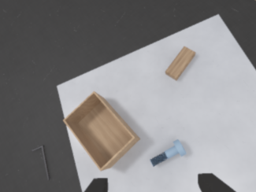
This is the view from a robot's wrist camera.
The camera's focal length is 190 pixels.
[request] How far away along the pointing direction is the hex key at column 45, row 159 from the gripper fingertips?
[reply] 30.5 cm
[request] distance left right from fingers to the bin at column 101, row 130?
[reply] left: 7.6 cm
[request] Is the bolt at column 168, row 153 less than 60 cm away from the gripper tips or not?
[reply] yes
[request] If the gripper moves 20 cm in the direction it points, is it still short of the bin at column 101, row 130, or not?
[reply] yes
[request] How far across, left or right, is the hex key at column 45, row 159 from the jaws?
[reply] left: 19.9 cm
